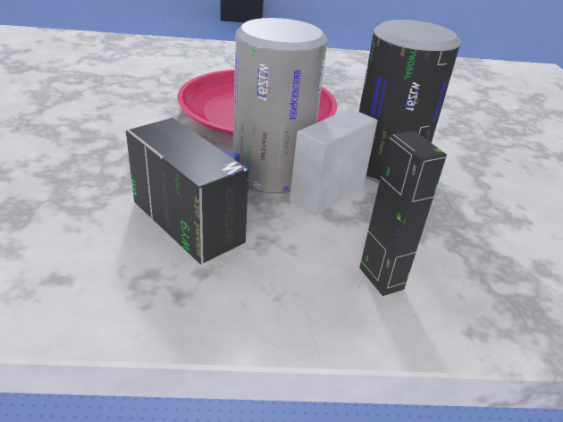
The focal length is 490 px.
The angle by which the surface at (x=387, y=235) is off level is 90 deg.
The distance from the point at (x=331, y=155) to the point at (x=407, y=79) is 3.2 inches.
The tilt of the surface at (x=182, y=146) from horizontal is 0 deg.
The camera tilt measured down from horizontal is 36 deg.
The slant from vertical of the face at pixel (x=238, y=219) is 0 deg.
